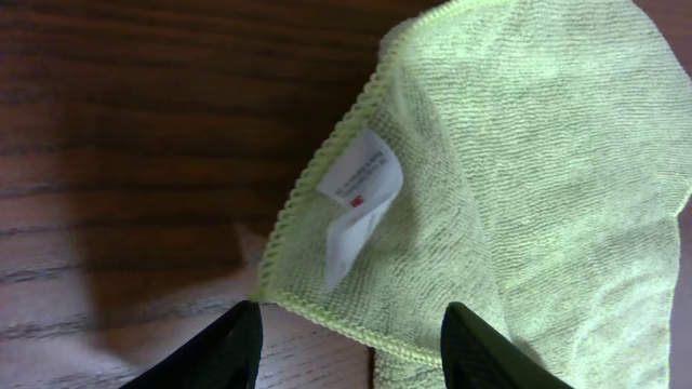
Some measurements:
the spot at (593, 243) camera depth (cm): 18.2
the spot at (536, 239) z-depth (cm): 16.1
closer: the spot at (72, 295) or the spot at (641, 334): spot at (72, 295)
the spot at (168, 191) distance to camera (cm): 9.9
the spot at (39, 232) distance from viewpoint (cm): 8.7
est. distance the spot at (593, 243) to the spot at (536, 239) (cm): 4.6
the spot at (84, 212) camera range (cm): 9.1
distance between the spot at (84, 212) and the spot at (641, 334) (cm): 29.7
